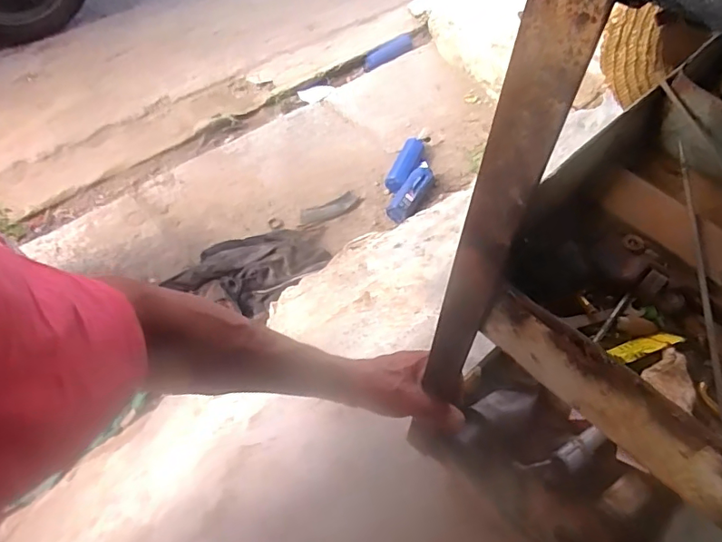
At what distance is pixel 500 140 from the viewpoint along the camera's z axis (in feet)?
0.899

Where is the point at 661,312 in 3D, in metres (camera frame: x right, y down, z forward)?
(0.253, 0.035, 0.411)

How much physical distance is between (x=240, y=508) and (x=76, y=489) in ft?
0.978

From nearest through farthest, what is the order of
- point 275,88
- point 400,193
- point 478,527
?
point 478,527, point 400,193, point 275,88

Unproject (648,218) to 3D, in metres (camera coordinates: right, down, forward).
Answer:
(0.275, -0.051, 0.470)

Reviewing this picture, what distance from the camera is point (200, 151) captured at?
5.348 feet

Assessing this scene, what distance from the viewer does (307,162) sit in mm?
1556

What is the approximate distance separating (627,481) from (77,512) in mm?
832

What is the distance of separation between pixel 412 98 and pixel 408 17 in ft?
1.521

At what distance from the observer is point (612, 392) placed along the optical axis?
1.094 ft

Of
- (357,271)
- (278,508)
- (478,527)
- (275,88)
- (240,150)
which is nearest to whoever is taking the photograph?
(478,527)

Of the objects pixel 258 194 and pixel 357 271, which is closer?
pixel 357 271

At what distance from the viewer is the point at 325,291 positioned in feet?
3.506

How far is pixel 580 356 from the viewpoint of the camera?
33.2 centimetres

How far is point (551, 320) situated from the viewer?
34.3 cm

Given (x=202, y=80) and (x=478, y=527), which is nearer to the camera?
(x=478, y=527)

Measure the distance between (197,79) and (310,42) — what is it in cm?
41.7

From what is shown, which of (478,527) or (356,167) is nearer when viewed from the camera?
(478,527)

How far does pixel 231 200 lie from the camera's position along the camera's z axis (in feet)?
4.851

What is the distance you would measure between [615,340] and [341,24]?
1.908 meters

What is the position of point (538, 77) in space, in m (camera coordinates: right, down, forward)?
(0.083, -0.090, 0.233)

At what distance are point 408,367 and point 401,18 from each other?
1817 millimetres

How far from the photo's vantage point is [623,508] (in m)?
0.636
